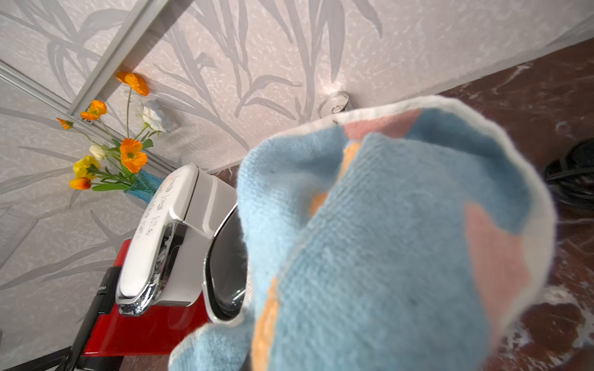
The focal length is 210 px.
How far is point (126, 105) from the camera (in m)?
0.618
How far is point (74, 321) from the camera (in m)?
0.600
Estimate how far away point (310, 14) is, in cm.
37.1
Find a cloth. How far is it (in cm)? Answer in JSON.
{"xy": [394, 204], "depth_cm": 5.6}
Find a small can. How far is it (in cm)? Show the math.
Location: (337, 102)
Edge pixels: (318, 107), (349, 99)
Span in the image = sqrt((349 - 318)^2 + (107 - 99)^2) = 32 px
Real span: about 7.4 cm
Depth = focal length * real span / span in the image = 210 * 7.4 / 32 = 48.6 cm
